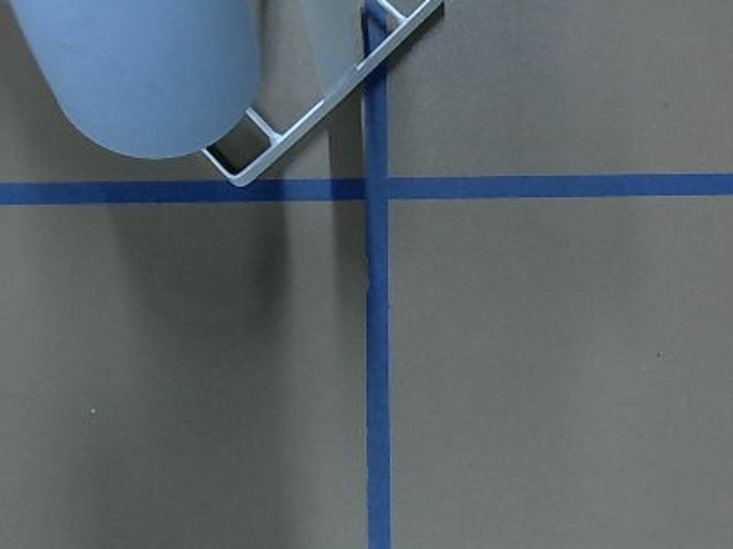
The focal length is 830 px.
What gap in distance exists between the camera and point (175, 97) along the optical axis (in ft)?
0.932

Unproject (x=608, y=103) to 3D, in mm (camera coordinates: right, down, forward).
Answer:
(112, -80, 382)

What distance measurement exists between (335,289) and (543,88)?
0.134 metres

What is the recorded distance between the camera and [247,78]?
0.309 m

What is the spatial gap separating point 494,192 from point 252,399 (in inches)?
5.67

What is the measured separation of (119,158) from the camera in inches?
15.31

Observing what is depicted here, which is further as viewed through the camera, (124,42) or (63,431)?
(63,431)

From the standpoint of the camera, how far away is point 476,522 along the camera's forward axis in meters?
0.360

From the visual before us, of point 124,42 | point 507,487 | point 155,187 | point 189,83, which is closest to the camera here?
point 124,42

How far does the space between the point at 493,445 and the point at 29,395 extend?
20.7 centimetres

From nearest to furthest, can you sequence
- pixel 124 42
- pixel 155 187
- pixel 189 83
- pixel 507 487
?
pixel 124 42
pixel 189 83
pixel 507 487
pixel 155 187

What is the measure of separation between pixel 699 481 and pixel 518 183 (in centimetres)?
15.8

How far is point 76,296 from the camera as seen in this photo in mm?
381

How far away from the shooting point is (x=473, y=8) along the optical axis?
391 mm

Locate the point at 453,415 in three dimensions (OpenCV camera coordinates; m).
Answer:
(0.039, 0.063, 0.366)

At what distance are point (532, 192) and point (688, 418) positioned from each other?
0.125m

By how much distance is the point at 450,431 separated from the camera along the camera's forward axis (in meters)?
0.366

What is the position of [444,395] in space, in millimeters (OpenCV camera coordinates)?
(35, 54, 368)

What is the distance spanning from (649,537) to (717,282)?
0.119m

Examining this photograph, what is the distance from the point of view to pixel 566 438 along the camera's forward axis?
36.3 centimetres

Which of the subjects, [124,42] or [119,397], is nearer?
[124,42]

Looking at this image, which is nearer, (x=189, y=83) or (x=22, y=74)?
(x=189, y=83)

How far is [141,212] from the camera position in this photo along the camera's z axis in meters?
0.385
